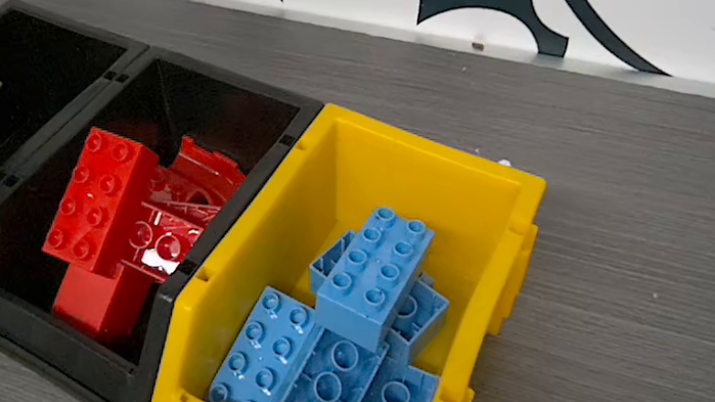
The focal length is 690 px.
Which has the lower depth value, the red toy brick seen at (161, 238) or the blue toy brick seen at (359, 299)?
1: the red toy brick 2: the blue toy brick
2

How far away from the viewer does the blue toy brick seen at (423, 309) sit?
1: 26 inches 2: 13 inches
2

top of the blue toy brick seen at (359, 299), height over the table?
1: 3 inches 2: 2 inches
1

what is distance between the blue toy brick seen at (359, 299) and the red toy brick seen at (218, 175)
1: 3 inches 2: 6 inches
2

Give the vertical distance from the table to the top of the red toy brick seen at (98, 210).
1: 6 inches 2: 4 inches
2

